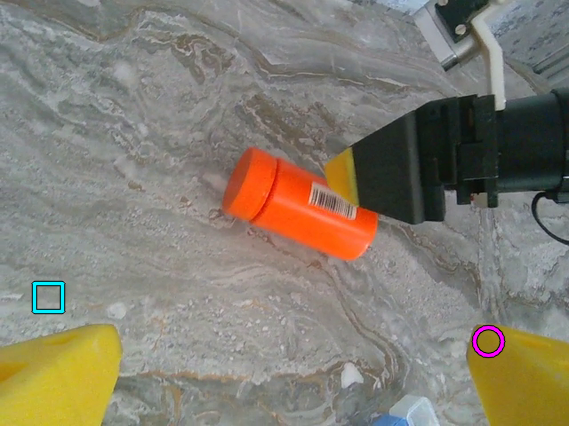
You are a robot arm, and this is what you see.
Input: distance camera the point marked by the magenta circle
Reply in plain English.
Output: About 80 millimetres from the camera.
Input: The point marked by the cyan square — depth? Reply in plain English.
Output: It's roughly 197 millimetres from the lens.
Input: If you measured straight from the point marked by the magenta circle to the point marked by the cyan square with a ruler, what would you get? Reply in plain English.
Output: 219 millimetres or so.
